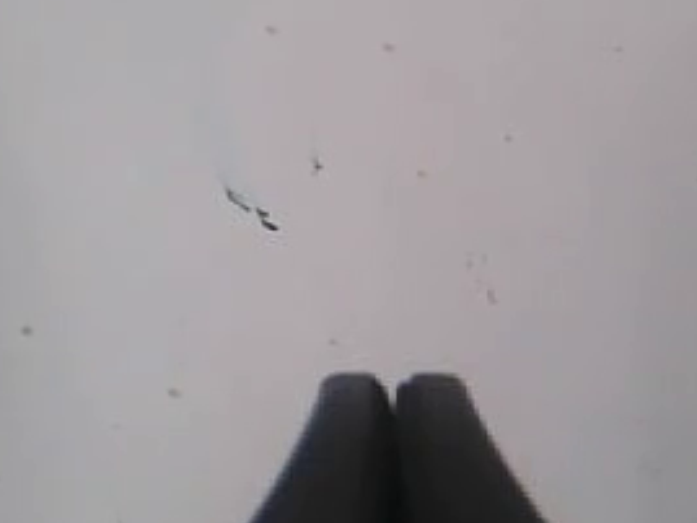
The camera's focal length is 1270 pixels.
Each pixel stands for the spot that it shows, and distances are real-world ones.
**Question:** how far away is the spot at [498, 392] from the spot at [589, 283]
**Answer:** Around 29 millimeters

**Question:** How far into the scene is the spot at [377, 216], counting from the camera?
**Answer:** Around 265 millimeters

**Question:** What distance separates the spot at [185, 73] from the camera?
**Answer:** Around 274 millimeters

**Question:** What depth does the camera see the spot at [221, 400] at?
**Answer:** Around 259 millimeters

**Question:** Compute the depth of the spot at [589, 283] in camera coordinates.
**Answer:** Around 261 millimeters

